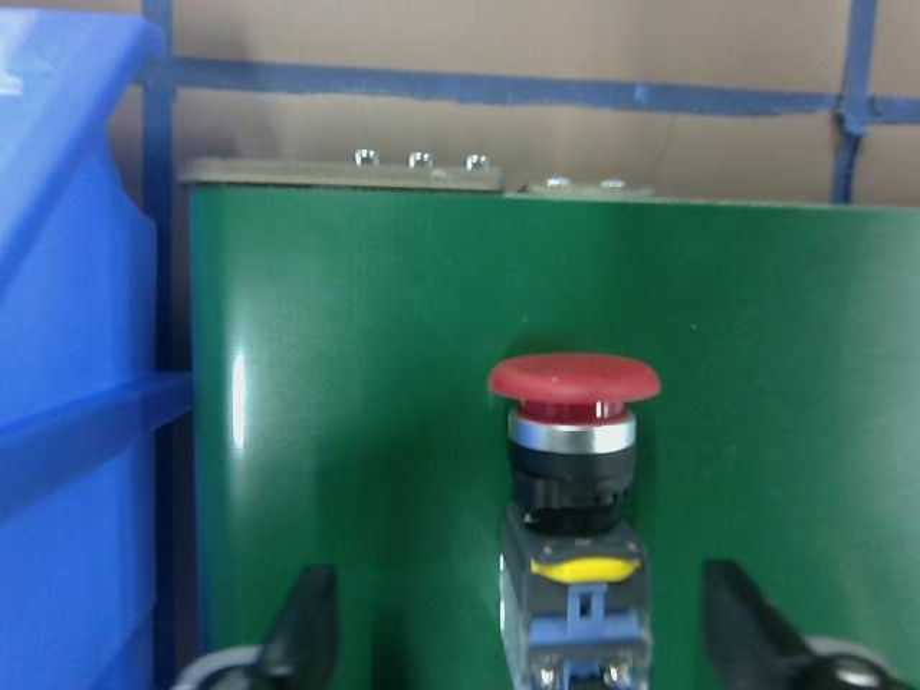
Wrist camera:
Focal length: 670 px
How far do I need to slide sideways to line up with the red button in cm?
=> Right: 1.1 cm
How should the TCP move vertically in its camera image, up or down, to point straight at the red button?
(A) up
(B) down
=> A
